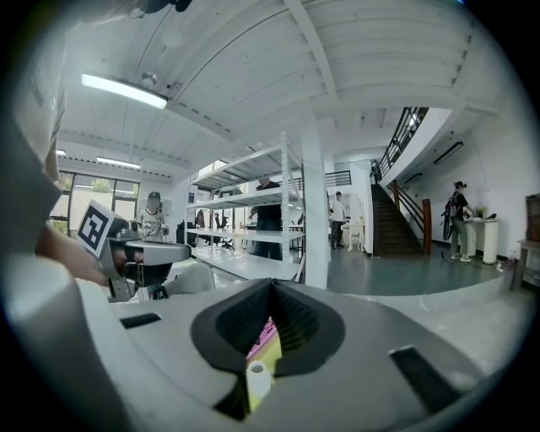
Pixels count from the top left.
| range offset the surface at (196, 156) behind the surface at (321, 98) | 1.67 metres |
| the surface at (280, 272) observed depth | 1.31 metres |
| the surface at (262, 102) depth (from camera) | 1.57 metres |
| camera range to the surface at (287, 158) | 1.08 metres |
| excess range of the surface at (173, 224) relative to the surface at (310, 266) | 3.16 metres |
